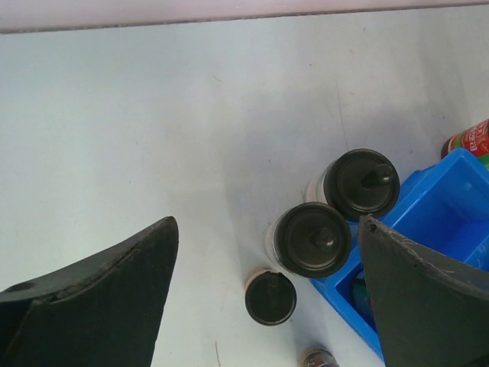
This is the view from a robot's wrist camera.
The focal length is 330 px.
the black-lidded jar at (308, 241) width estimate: 6cm
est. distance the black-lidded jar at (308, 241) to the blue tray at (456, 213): 23cm
